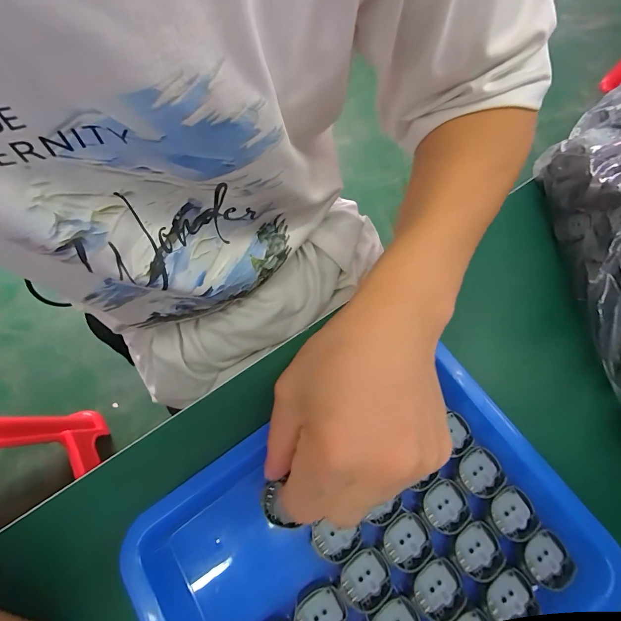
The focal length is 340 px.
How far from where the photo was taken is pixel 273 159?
209 millimetres

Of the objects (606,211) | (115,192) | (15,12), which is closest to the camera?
(15,12)

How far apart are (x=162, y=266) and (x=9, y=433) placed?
647 millimetres

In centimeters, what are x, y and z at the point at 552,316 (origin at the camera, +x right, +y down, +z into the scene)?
(19.4, 0.5, 26.9)

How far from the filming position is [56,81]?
13.8 centimetres

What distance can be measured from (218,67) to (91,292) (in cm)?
18.3

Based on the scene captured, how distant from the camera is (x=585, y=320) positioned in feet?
0.799

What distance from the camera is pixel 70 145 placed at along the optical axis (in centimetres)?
16.9

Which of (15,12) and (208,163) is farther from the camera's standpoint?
(208,163)

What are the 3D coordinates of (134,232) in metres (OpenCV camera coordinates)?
(-0.117, -0.052, 0.224)

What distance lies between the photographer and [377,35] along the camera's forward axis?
7.87 inches

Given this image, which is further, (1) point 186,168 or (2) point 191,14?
(1) point 186,168

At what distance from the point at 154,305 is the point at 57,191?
11.4 cm

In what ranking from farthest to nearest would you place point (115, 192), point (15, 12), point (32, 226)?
1. point (115, 192)
2. point (32, 226)
3. point (15, 12)

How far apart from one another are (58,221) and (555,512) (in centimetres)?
32.2

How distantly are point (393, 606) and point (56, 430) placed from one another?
0.808 meters

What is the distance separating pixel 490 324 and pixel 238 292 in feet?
0.768

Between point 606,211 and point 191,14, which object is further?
point 606,211

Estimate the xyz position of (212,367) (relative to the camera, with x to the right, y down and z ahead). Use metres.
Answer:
(-0.105, 0.061, 0.358)

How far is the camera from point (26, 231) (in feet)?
0.584

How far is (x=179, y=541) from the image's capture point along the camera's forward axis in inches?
7.34

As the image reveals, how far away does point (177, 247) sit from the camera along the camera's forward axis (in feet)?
0.810

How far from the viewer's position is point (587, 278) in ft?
0.793
